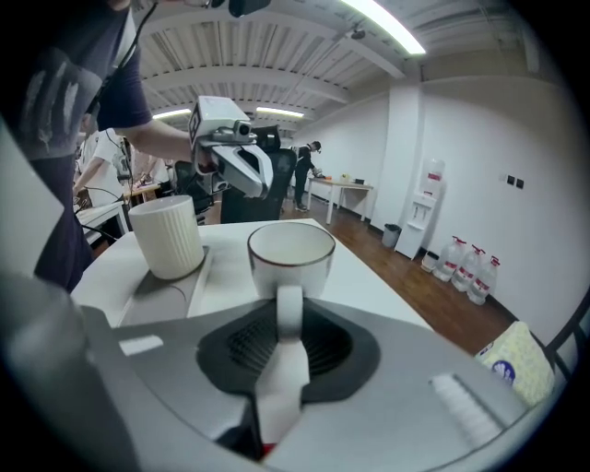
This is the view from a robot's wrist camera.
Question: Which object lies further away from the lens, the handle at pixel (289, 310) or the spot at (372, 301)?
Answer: The spot at (372, 301)

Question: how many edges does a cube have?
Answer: 12 edges

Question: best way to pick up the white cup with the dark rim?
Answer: Grip its handle, keep it upright

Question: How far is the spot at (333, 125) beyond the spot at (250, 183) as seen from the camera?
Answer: ~95.8 inches

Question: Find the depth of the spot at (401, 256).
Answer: ~56.8 inches

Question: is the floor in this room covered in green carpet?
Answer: No, the floor is brown and looks like wood.

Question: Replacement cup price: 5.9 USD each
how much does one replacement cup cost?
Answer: 5.9 USD

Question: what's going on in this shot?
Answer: A gripper camera looks over a white table with a white cup and a ribbed cream container, with people working in the room behind and a water dispenser by the wall.

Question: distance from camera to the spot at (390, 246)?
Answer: ~64.0 inches

